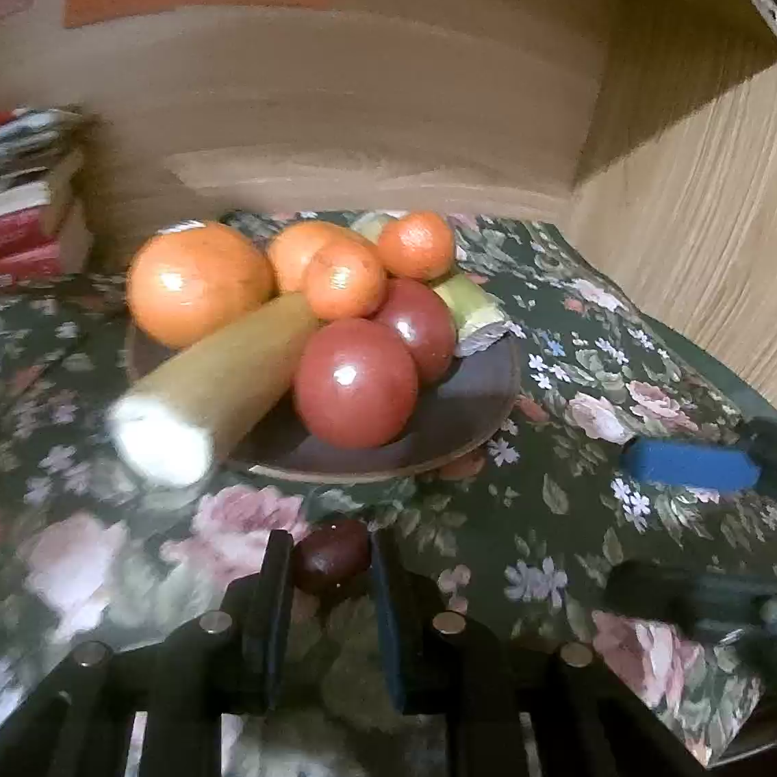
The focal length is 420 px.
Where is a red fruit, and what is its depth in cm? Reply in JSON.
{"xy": [354, 387], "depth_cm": 14.0}
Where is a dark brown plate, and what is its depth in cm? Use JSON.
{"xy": [465, 409], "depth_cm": 18.1}
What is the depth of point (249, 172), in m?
0.30
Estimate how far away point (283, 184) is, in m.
0.32
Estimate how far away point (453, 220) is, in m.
0.36
